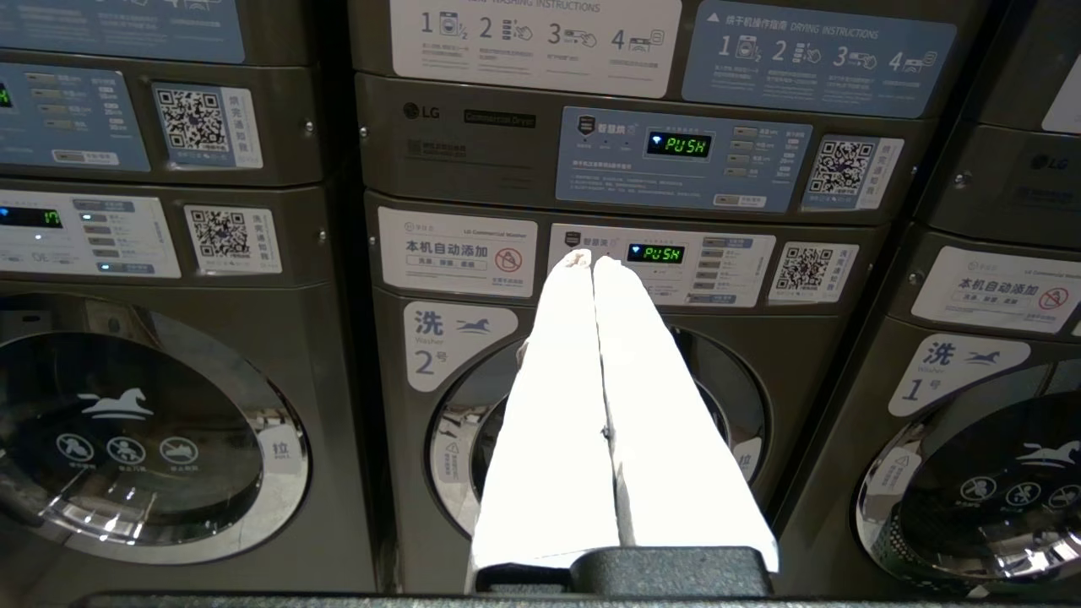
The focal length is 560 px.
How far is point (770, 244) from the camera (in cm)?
66.7
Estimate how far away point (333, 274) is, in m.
0.710
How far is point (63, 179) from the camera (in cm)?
59.3
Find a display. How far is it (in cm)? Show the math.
Pixel: (670, 144)
Edges: (647, 142), (710, 146)
Span in the image = √((710 − 647)² + (146 − 142)²) = 63 px
Physical span ≈ 6.9 cm
Depth = focal length × physical span / span in the image = 560 × 6.9 / 63 = 61.3 cm
